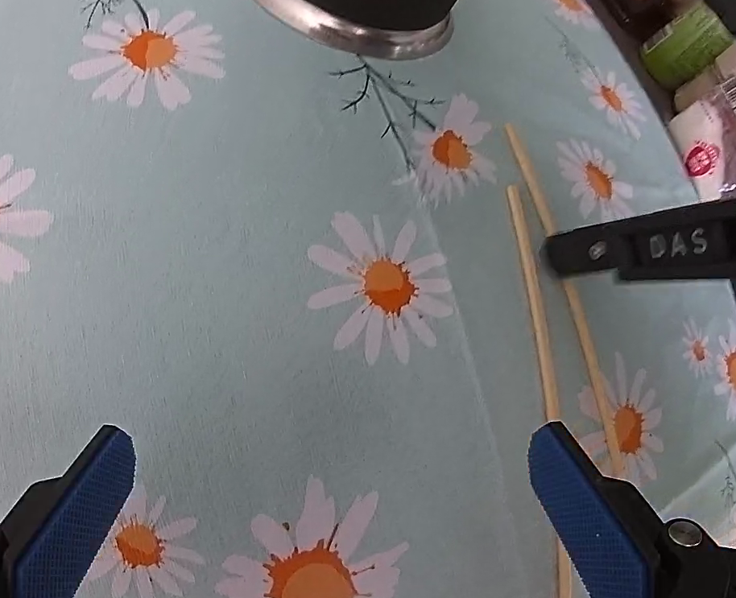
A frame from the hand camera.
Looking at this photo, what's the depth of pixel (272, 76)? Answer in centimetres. 18.7cm
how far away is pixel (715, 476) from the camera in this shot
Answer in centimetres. 22.4cm
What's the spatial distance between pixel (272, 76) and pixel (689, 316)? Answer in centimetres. 26.0cm
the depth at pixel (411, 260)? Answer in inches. 7.2in
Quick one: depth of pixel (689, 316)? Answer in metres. 0.251m
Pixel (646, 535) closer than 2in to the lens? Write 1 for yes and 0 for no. 0
